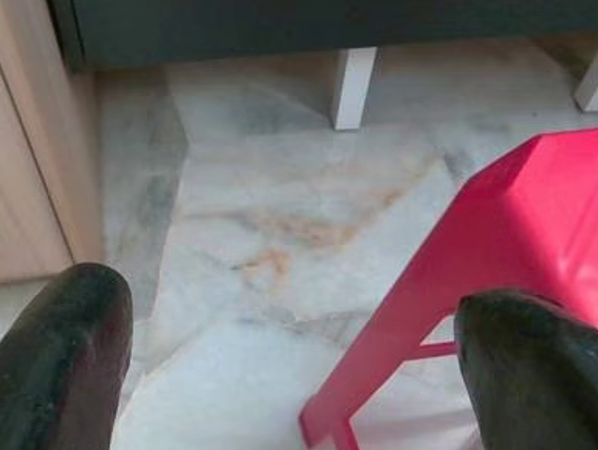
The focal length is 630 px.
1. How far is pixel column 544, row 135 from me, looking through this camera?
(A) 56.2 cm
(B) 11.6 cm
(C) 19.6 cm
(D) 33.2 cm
(D)
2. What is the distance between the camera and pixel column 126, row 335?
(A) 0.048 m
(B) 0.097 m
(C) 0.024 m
(B)
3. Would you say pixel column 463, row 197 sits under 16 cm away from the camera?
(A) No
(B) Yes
(A)
